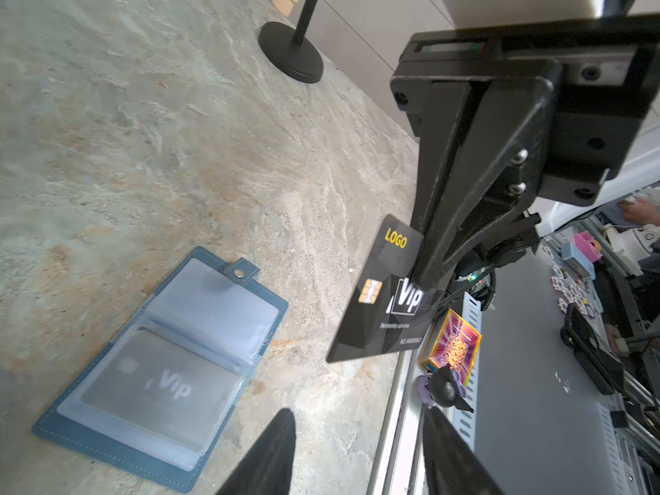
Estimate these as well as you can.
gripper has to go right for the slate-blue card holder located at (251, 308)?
No.

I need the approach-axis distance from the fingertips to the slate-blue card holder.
16.1 cm.

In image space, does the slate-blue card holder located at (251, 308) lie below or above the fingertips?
Above.

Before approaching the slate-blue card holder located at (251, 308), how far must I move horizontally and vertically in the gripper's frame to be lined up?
Left 10.0 cm, then down 6.9 cm.

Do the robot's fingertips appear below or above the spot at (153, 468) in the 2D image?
Above.

